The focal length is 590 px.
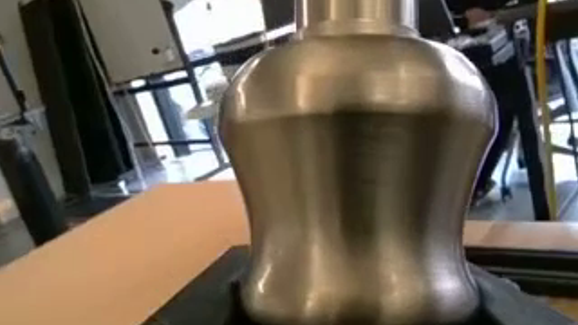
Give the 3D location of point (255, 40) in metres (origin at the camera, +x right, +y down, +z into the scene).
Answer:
(-0.134, -0.489, 2.362)

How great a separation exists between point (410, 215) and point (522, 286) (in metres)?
0.682

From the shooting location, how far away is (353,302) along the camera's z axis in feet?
0.236

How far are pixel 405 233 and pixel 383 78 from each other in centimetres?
2.0

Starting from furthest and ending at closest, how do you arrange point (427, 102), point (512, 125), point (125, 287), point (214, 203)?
point (512, 125) > point (214, 203) > point (125, 287) > point (427, 102)

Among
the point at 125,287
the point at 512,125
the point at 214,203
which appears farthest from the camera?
the point at 512,125

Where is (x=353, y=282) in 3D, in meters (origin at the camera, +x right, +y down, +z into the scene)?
(0.008, 0.015, 0.073)

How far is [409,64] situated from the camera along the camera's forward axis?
0.236 feet

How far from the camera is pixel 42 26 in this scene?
399.1cm

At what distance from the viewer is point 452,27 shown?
2.249 meters

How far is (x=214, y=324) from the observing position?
2.88 inches

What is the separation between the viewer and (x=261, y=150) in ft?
0.251

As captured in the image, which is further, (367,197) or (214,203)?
(214,203)

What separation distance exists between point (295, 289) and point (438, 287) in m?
0.018

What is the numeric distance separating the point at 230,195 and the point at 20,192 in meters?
1.161

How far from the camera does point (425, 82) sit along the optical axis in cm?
7.1

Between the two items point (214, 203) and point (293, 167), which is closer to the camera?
point (293, 167)

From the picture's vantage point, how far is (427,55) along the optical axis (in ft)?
0.240

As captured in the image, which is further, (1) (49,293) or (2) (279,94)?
(1) (49,293)

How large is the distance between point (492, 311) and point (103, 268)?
971 millimetres

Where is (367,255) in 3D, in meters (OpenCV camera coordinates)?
(0.010, 0.012, 0.073)

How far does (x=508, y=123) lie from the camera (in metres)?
2.334

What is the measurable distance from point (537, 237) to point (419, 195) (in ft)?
2.556
